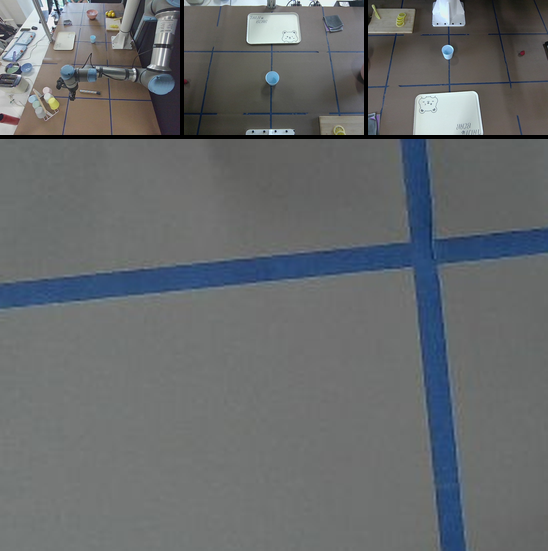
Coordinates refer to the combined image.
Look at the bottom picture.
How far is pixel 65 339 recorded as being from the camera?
37.2 cm

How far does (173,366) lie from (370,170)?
11.0 cm

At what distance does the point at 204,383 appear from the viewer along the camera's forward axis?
14.54 inches

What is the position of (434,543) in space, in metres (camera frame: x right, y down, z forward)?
(0.064, 0.079, 0.367)

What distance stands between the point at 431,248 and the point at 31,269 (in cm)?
15.8

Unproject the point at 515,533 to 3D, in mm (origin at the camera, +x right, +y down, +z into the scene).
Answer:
(95, 75, 365)

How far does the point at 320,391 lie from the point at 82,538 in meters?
0.111

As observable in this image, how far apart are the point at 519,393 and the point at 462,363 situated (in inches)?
0.99

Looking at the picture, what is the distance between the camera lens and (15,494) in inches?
14.79

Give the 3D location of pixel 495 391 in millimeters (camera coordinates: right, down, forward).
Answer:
(87, 19, 363)

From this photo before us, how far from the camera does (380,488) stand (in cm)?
36.8

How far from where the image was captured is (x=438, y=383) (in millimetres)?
364

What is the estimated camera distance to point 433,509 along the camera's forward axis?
0.367 m

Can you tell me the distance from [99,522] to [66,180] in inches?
5.34

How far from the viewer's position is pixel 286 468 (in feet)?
1.211

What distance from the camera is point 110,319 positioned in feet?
1.215

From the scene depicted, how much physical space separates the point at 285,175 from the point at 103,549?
0.540 ft

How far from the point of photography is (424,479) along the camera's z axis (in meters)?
0.366
